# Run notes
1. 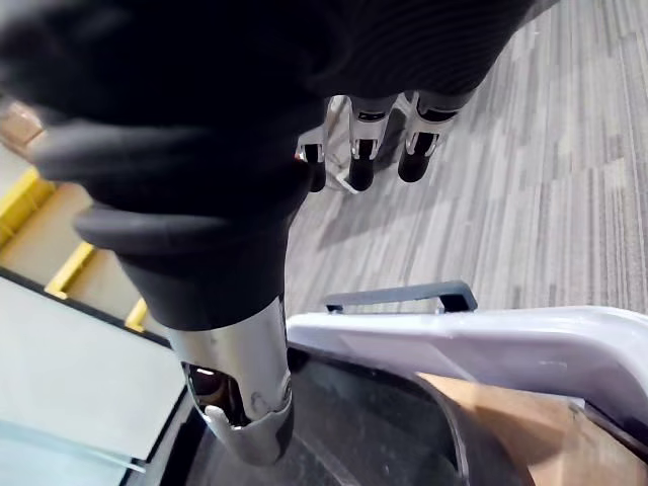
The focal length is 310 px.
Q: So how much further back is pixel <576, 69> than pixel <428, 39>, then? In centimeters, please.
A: 84.5
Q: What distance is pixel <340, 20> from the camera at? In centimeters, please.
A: 5.2
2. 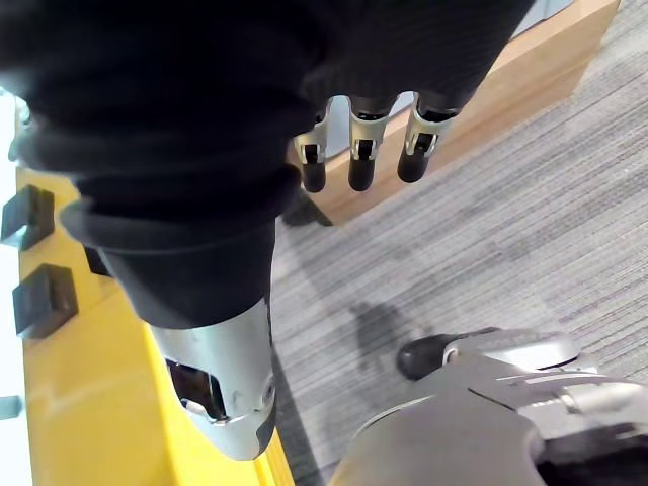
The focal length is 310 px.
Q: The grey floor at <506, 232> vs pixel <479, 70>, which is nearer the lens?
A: pixel <479, 70>
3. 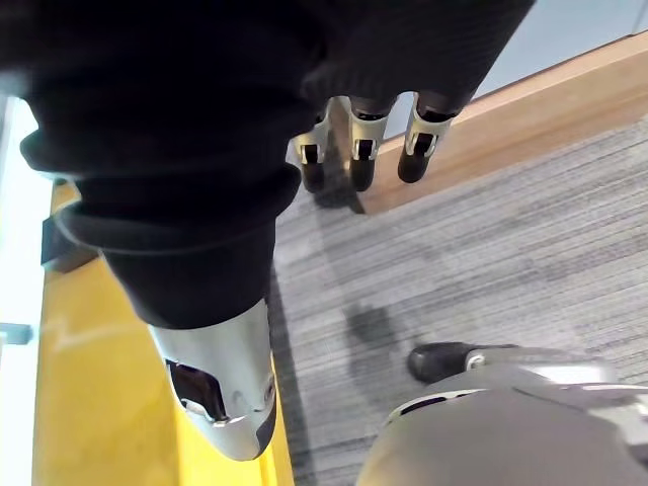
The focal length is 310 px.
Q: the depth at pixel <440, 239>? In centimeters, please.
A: 63.0
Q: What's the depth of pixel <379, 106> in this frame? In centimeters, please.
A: 11.5
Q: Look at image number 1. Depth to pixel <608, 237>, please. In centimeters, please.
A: 62.2
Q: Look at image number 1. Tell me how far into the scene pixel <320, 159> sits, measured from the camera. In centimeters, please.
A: 15.6
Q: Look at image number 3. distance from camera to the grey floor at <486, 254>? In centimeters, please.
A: 59.2
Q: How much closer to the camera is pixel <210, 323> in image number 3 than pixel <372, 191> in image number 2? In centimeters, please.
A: 57.2
